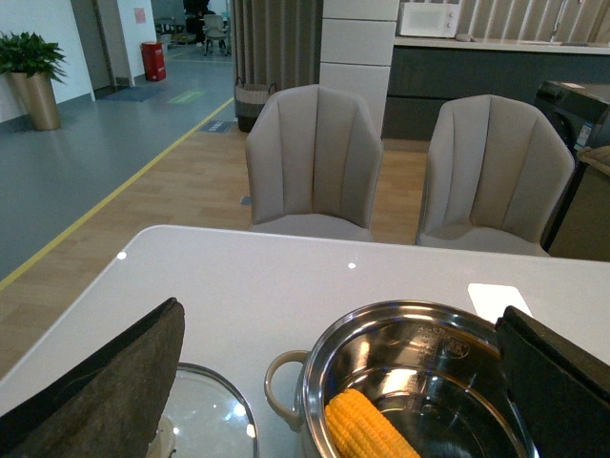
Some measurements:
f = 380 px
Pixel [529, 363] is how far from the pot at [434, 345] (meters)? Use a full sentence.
The real-world distance between the pot at [434, 345] and pixel [529, 363] is approximately 0.347 meters.
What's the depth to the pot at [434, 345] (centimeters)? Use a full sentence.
From where the picture was taken, the pot at [434, 345] is about 40.9 centimeters away.
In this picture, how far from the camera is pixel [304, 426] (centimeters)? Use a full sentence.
The distance between the lens and pixel [304, 426] is 31.2 centimeters.
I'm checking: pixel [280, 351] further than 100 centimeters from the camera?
no
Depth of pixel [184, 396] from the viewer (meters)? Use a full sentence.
The distance from the camera to pixel [184, 396] is 0.471 meters.
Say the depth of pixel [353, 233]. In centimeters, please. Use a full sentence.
Pixel [353, 233] sits 137.7 centimeters from the camera.
